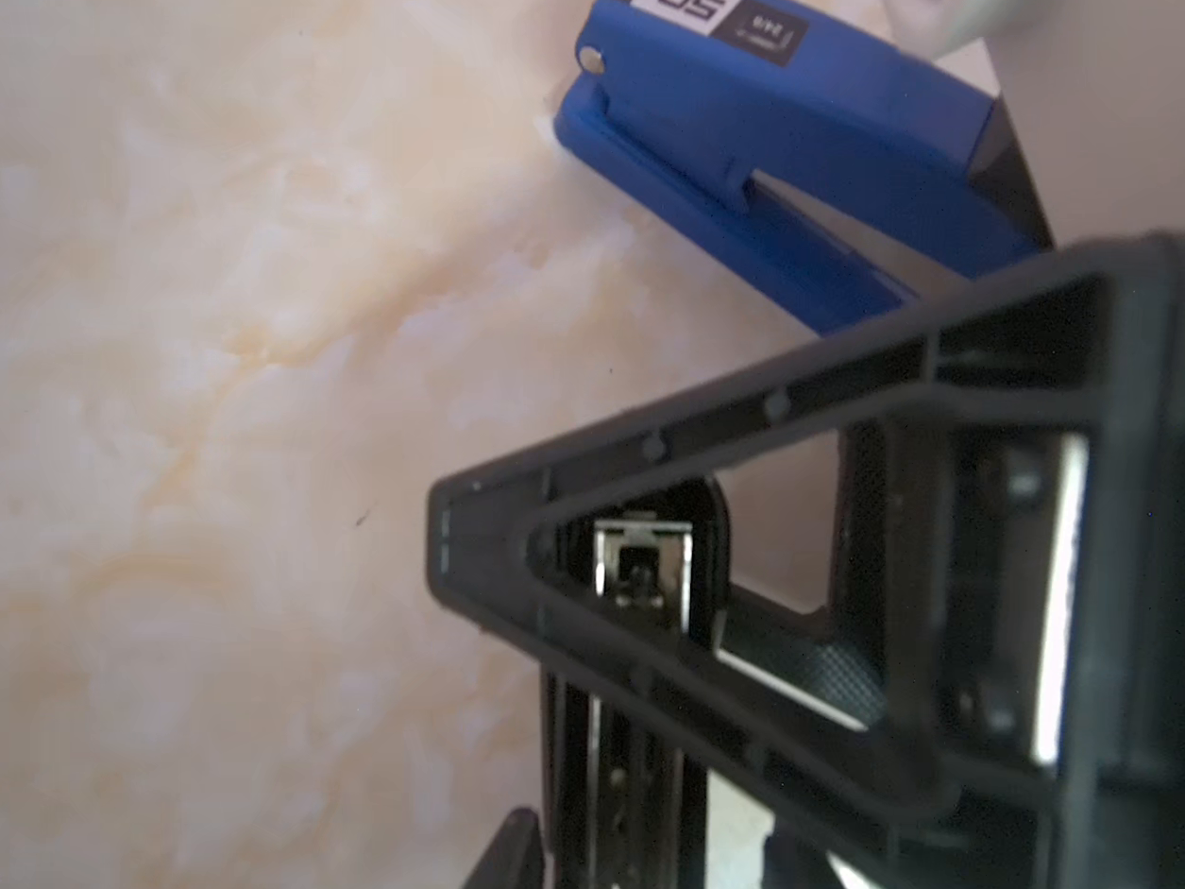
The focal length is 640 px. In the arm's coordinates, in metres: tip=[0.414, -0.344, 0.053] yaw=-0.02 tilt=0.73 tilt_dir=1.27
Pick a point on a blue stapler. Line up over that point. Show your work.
Blue stapler: at (734, 91)
Spot straight below the gripper: (646, 846)
Error right in the image ≈ 0.019 m
Error up in the image ≈ 0.128 m
Image right, in the arm's axes = (cos(yaw), sin(yaw)) = (cos(-0.02), sin(-0.02)) = (1.000, -0.020)
Image up, in the arm's axes = (-sin(yaw), cos(yaw)) = (0.020, 1.000)
Move = error right × image right + error up × image up = 0.019 × (1.000, -0.020) + 0.128 × (0.020, 1.000) = (0.022, 0.128) m
New position = tip + move = (0.414, -0.344) + (0.022, 0.128) = (0.436, -0.216) m
Length of the move = √(0.022² + 0.128²) = 0.130 m
Lined up before the move (within 0.02 m)? 0.130 ≥ 0.02, so no
